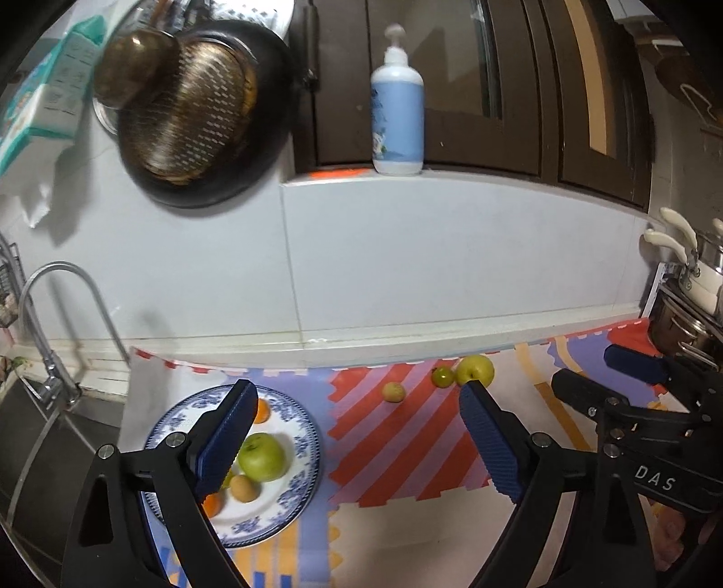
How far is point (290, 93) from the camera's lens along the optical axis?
0.677 feet

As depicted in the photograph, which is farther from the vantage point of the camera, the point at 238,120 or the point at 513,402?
the point at 513,402

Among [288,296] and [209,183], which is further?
[288,296]

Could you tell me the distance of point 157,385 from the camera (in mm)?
290

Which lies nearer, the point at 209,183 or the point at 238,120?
the point at 238,120

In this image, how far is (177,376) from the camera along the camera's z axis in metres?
0.322

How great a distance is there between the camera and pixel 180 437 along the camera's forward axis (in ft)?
0.218

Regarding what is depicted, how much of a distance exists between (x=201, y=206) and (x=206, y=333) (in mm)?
177

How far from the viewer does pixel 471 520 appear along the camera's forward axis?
0.592 feet

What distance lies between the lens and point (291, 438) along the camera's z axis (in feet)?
0.880

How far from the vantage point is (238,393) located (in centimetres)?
9.2

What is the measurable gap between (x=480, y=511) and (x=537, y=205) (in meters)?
0.353

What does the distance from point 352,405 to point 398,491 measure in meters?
0.122

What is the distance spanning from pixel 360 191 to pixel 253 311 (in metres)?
0.196

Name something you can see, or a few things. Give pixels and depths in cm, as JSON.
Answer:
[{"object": "blue-patterned plate", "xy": [298, 493], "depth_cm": 20.8}, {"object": "dark pan", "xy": [193, 122], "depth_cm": 18.2}, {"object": "small yellowish fruit", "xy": [394, 391], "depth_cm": 31.4}, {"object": "yellow-green apple", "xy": [474, 370], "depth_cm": 30.5}, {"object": "small green fruit", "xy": [442, 376], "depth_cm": 32.8}, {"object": "pump bottle", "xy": [397, 112], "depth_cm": 23.9}]

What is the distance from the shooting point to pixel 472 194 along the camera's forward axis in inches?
10.97

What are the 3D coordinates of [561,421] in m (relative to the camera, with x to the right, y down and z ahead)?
(0.252, 0.141, 0.256)

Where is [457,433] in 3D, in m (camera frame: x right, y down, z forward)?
(0.110, 0.139, 0.271)
